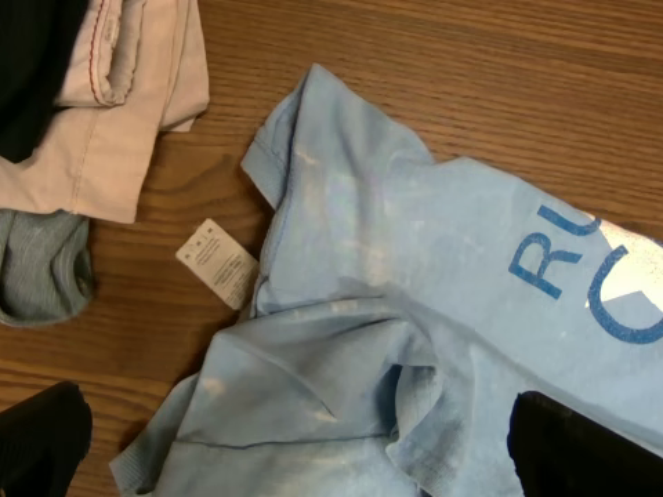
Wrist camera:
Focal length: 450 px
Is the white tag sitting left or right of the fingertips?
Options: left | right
left
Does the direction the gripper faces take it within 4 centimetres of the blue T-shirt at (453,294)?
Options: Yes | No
No
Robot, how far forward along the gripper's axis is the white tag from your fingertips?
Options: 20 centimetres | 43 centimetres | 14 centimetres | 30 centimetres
14 centimetres
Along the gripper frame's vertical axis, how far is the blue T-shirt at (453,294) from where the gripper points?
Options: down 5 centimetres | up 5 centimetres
down 5 centimetres
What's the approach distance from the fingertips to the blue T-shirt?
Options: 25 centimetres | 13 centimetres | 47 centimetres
13 centimetres
